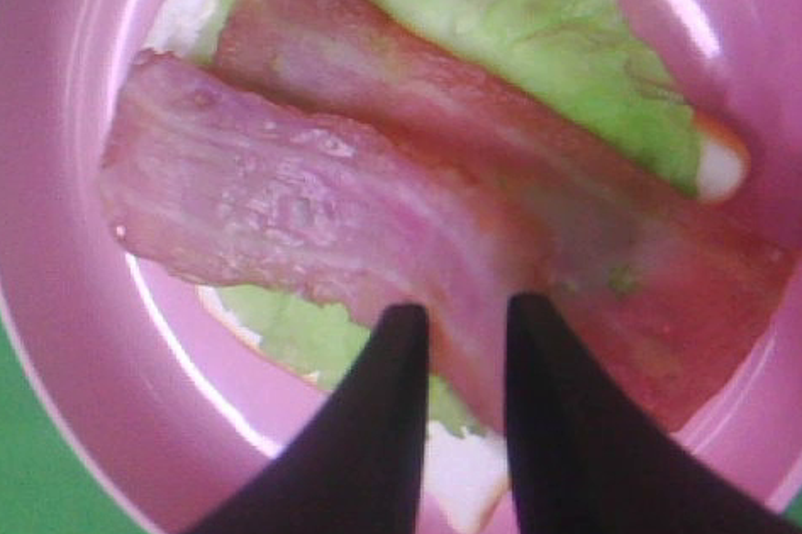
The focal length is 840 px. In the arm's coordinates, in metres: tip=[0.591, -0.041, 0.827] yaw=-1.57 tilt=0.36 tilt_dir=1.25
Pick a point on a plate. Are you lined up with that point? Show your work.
Plate: pixel (172, 411)
Where the gripper would land: (534, 239)
Gap right in the image ~ -0.099 m
Gap up in the image ~ -0.066 m
Image right, in the arm's axes = (cos(yaw), sin(yaw)) = (cos(-1.57), sin(-1.57)) = (0.001, -1.000)
Image up, in the arm's axes = (-sin(yaw), cos(yaw)) = (1.000, 0.001)
Move = gap right * image right + gap up * image up = -0.099 * (0.001, -1.000) + (-0.066) * (1.000, 0.001) = (-0.066, 0.099) m
New position = tip + move = (0.591, -0.041) + (-0.066, 0.099) = (0.525, 0.058) m
Length of the move = sqrt((-0.066)**2 + 0.099**2) = 0.119 m
Lined up (within 0.02 m)? 0.119 >= 0.02, so no
